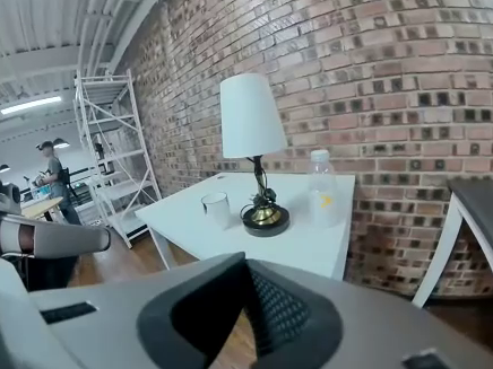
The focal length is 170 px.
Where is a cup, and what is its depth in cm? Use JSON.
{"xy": [215, 204], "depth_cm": 44.7}
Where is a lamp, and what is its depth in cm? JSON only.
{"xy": [253, 132], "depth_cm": 33.8}
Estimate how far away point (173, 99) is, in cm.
128.0
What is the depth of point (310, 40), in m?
0.58
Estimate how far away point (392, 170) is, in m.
0.54
